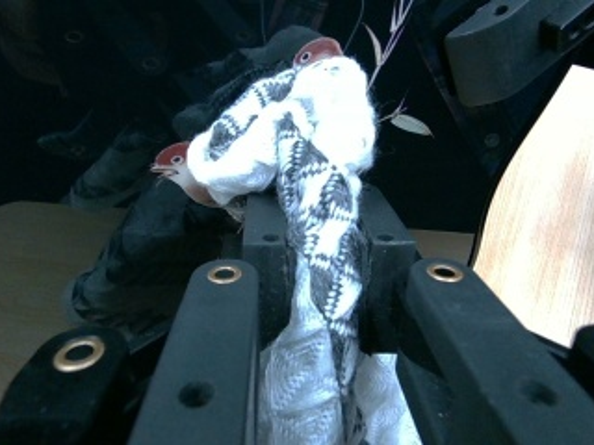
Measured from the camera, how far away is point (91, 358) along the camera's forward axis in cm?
5.6

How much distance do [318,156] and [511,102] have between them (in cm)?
6.1

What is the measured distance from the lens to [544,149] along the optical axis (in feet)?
1.035

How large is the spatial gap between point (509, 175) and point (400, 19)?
9.92 inches

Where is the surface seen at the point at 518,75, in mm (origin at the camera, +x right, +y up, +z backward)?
(52, 35, -97)

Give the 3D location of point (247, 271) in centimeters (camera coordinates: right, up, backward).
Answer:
(-0.9, -0.9, -7.1)

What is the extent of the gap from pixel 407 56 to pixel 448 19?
0.036 ft

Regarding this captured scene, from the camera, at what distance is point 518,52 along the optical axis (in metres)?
0.093

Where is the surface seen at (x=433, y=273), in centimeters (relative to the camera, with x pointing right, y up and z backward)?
(2.6, -1.0, -7.7)

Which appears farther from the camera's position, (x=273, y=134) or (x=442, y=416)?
(x=273, y=134)

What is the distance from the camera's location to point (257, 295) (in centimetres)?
6.6

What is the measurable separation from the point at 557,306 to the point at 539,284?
0.052ft

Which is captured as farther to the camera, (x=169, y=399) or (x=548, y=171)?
(x=548, y=171)

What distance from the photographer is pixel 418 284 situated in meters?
0.073

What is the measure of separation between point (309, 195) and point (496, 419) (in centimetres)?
5.0

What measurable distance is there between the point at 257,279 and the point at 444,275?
3.6cm

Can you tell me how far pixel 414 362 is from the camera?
0.245 feet

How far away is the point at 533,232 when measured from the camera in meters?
0.274

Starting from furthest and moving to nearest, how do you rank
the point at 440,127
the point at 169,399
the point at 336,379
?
the point at 440,127 → the point at 336,379 → the point at 169,399

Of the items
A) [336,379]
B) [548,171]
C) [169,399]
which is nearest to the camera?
[169,399]

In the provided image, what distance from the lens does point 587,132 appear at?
325mm

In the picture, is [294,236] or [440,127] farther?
[440,127]

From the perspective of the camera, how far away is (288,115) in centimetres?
8.4
